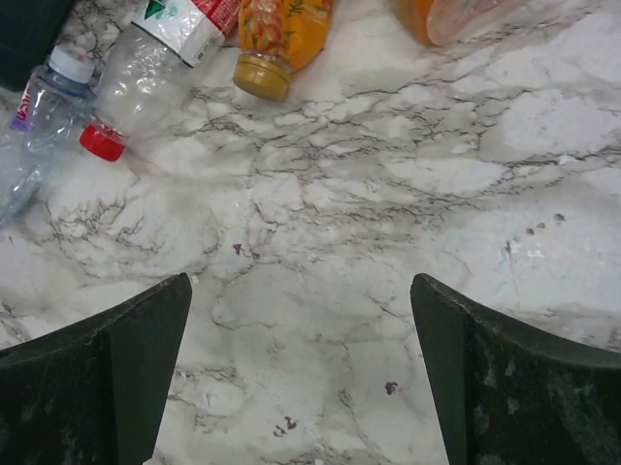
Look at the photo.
Prompt: Test item: indicate whether the gold cap at pixel [257, 77] is located left or right of the gripper.
Response: I'm going with left.

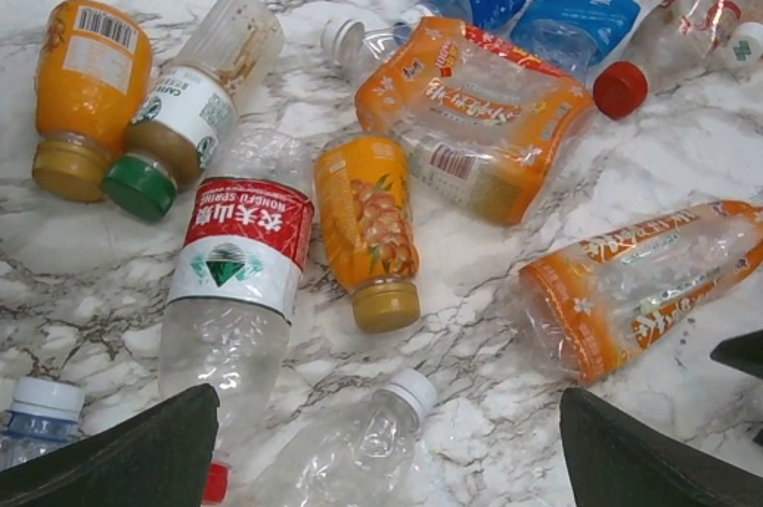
Prompt: Test item: indicate whether the small orange bottle at pixel [95, 62] is located left or right of the gripper.
Response: I'm going with left.

